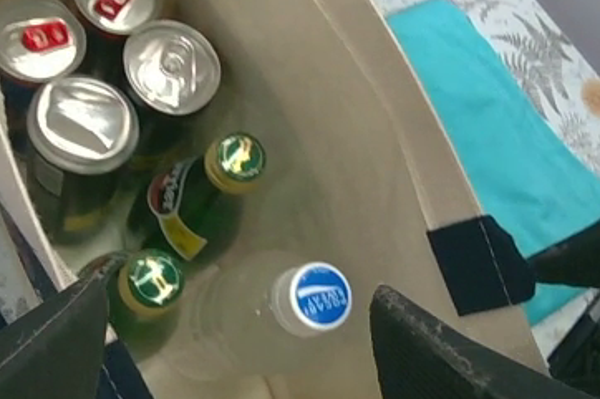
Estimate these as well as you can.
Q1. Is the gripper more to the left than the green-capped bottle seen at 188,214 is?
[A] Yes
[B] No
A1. B

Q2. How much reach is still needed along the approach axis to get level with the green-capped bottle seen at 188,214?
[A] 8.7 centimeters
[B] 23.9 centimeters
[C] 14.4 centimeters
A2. C

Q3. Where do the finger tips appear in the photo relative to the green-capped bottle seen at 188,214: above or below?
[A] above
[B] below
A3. B

